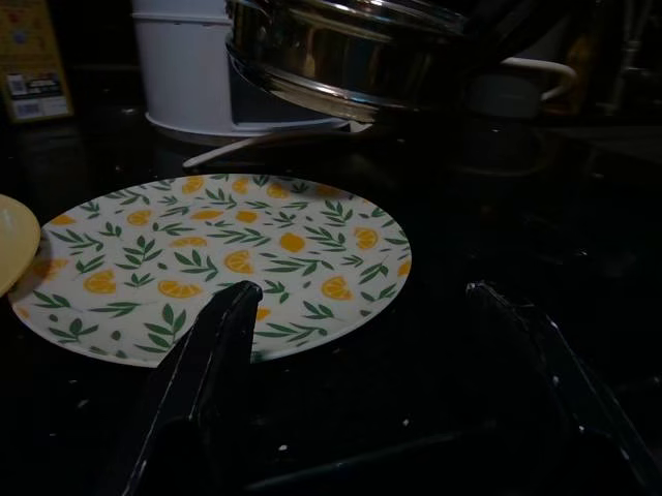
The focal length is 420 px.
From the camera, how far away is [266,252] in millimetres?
242

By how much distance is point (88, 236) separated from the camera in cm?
23.5

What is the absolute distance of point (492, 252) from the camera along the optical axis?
27.1 centimetres

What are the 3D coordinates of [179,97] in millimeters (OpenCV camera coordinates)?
(-150, -144, 405)

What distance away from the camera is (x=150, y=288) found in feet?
0.665

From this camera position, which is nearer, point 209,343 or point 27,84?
point 209,343

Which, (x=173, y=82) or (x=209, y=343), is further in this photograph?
(x=173, y=82)

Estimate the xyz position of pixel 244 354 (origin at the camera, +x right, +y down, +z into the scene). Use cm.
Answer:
(-2.0, 2.5, 9.5)

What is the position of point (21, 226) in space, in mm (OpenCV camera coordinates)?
(-158, -10, 210)

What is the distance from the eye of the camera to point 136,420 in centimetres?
6.5

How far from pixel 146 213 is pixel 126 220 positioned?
0.046ft

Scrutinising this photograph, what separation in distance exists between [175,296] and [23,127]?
0.394m

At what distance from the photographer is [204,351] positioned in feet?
0.253

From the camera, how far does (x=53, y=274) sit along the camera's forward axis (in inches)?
7.86

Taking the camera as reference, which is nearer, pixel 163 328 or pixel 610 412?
pixel 610 412

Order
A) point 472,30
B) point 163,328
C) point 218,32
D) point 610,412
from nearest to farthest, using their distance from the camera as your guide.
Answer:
1. point 610,412
2. point 163,328
3. point 472,30
4. point 218,32

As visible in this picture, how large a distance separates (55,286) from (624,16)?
36.82 inches

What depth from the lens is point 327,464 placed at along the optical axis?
0.425 ft

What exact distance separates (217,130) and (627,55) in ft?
2.547

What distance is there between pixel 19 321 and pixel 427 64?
251mm

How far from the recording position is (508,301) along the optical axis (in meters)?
0.092

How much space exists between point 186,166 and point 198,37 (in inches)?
4.87

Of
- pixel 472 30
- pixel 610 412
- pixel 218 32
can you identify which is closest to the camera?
pixel 610 412
